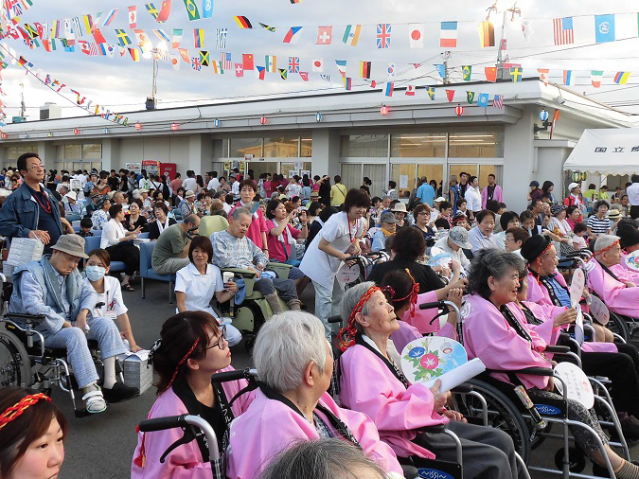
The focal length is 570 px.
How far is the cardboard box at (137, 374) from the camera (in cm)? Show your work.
Edges: (141, 349), (141, 394)
Real size ≈ 32.8 cm
Size in the image = 394 - 349 = 45 px
Depth = focal length * real size / size in the image = 570 * 32.8 / 45 = 415.5 cm
